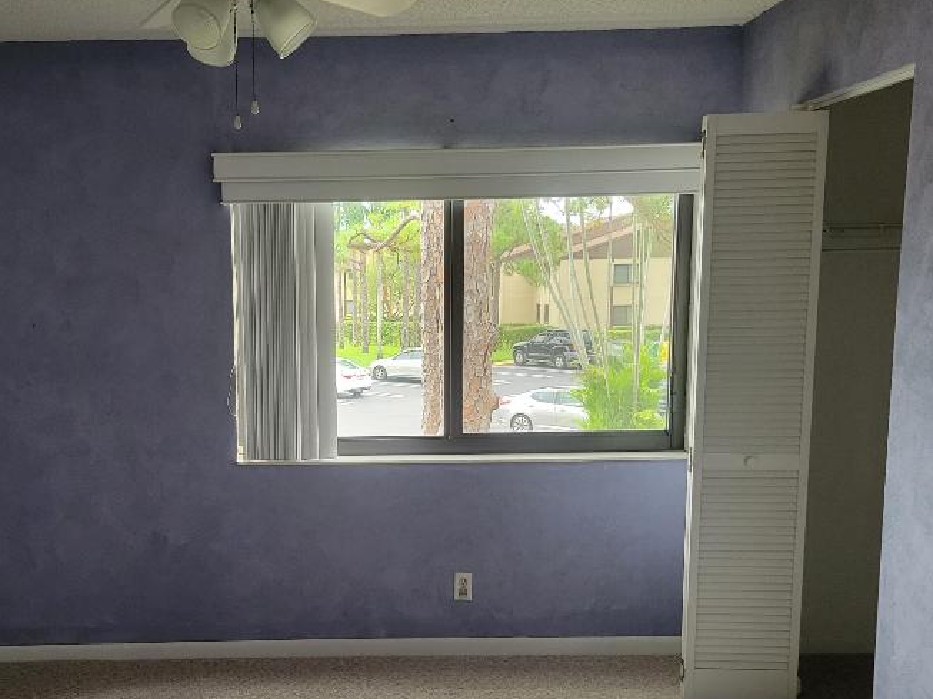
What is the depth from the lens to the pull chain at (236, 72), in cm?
226.5
